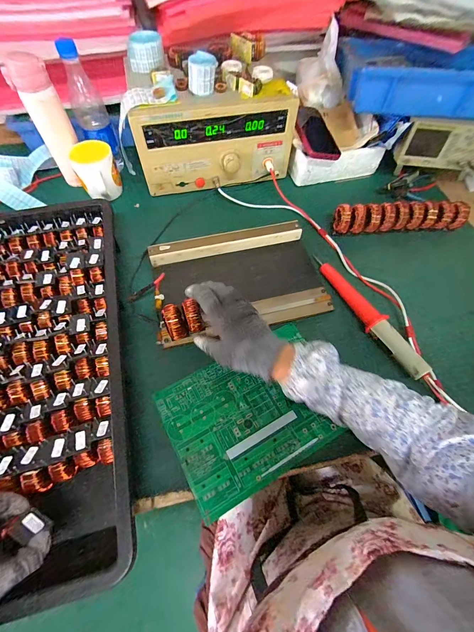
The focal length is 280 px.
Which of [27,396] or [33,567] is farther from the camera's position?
[27,396]

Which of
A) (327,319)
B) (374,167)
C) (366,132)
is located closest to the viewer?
(327,319)

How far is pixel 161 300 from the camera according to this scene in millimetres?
491

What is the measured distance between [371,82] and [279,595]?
2.613 ft

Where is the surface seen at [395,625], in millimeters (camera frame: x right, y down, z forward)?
(102, 199, 182)

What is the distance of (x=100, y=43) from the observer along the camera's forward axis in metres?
0.672

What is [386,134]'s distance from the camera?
616 mm

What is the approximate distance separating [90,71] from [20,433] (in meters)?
0.787

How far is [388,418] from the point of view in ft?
1.064

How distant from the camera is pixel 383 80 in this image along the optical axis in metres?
0.539

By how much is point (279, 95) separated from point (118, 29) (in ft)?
1.469

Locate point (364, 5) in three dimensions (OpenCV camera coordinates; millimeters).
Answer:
(293, -714, 652)

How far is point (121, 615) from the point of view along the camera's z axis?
790 millimetres

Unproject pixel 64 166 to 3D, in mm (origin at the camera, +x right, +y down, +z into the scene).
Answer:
(-370, -319, 605)

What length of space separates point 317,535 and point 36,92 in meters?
0.850

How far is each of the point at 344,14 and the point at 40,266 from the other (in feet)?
2.977

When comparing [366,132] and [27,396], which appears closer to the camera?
[27,396]

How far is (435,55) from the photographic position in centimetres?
66.4

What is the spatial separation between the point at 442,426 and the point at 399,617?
185 mm

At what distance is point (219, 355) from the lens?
358 millimetres

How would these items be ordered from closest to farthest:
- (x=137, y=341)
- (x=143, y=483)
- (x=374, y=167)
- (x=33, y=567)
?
(x=33, y=567)
(x=143, y=483)
(x=137, y=341)
(x=374, y=167)

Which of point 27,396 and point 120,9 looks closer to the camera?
point 27,396

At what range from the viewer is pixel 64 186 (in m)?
0.658
